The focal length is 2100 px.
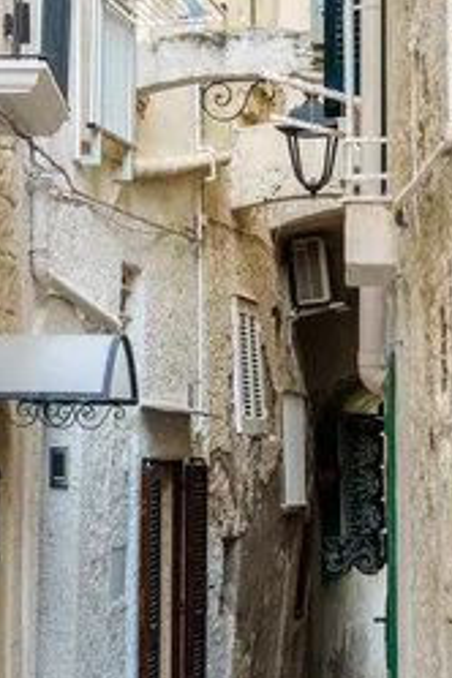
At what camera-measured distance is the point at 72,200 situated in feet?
37.8

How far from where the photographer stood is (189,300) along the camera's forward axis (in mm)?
14758

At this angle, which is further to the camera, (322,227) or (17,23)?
(322,227)

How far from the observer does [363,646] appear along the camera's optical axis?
2450 centimetres

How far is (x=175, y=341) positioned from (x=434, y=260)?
26.8 ft

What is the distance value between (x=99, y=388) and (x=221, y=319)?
614 centimetres

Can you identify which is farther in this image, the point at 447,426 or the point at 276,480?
the point at 276,480

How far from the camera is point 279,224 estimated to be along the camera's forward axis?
17.4m

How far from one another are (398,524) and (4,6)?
368 cm

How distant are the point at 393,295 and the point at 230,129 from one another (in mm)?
8250

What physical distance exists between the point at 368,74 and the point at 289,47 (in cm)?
512

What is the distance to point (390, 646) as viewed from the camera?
298 inches

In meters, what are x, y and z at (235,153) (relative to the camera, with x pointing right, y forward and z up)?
(0.07, 15.72, 1.39)

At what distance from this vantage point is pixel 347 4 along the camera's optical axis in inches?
365

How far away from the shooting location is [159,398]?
13.7 m

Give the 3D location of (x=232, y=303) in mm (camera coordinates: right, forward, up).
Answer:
(52, 15999, 270)

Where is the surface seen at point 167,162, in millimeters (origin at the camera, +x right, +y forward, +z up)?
(-384, 13741, 1160)

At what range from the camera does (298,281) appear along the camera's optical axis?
1829cm

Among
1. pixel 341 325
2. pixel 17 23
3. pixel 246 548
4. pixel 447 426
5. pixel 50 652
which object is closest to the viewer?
pixel 447 426

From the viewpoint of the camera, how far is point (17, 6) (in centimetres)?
891

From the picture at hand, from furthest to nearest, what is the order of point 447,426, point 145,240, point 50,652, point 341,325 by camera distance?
point 341,325, point 145,240, point 50,652, point 447,426

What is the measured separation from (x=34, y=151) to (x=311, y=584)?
31.7 feet

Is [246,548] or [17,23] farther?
[246,548]
